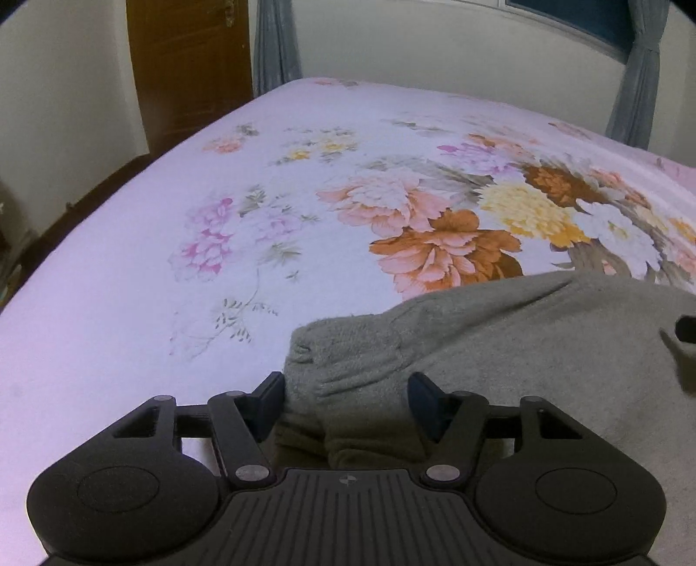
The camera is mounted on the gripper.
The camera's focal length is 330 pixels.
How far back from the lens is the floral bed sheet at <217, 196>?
Around 26.4 cm.
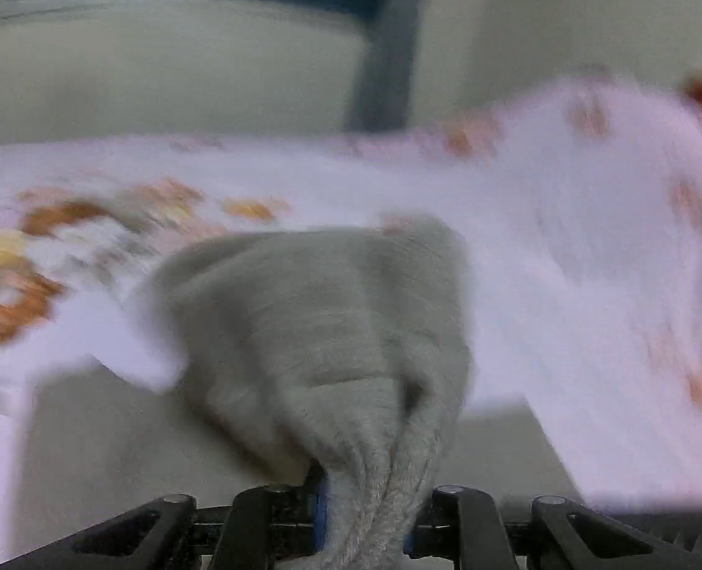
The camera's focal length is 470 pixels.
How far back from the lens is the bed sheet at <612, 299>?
Around 59.8 cm.
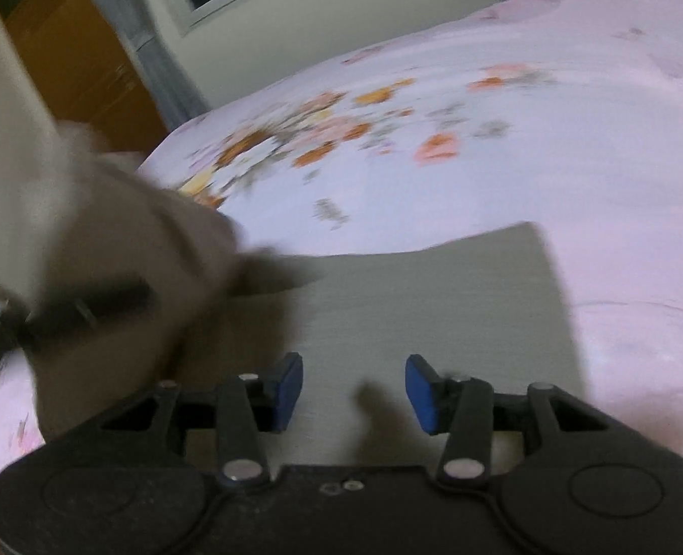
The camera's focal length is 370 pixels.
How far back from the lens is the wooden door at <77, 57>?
Around 157.9 cm.
